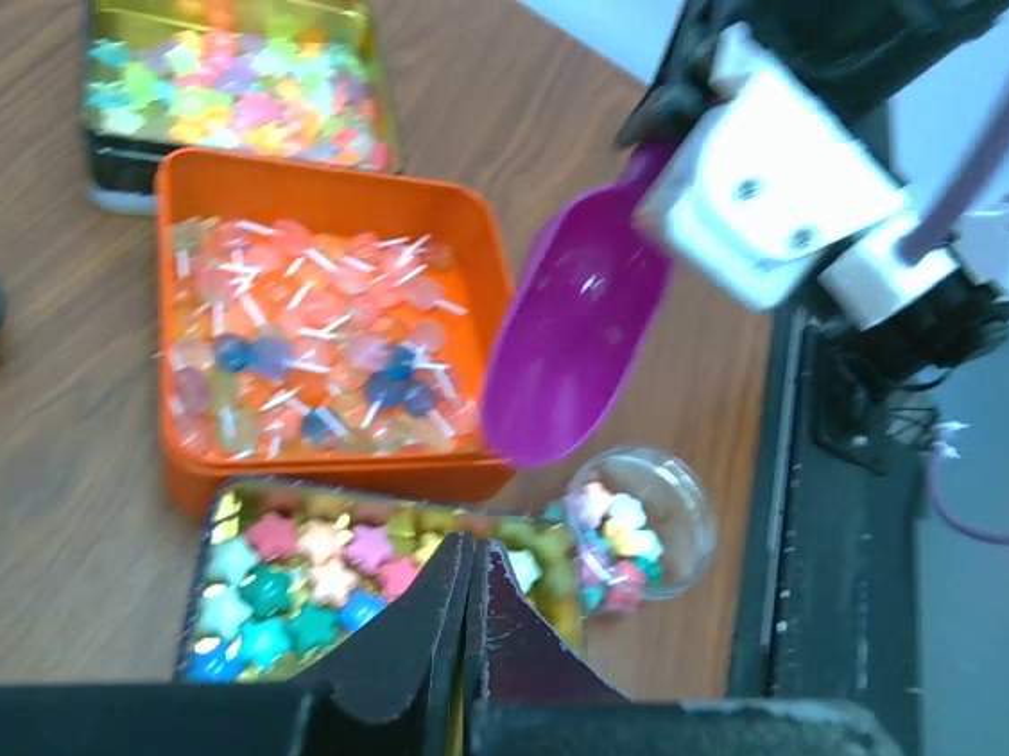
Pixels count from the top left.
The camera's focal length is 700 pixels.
* **the purple scoop at (592, 291) est. width:** 57mm
* **the purple scoop at (592, 291) length:** 141mm
* **range the orange tray at (201, 183) to the purple scoop at (592, 291):** 235mm
* **camera depth of the orange tray:** 381mm
